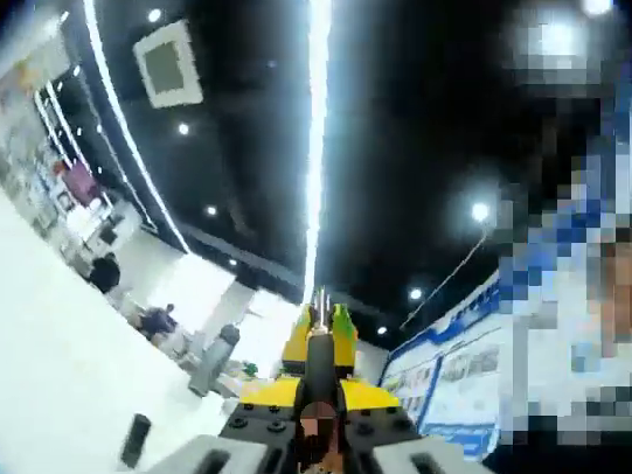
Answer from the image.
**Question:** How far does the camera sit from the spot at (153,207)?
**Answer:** 4.75 meters.

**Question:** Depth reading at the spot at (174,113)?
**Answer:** 2.55 meters.

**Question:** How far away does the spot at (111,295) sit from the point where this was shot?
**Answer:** 2.36 meters.

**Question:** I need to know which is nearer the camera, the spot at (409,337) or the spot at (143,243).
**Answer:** The spot at (409,337).

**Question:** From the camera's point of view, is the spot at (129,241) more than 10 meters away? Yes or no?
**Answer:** No.

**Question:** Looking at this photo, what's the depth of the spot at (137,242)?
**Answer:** 5.16 meters.

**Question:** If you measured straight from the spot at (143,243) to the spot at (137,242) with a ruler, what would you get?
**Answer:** 0.20 meters.

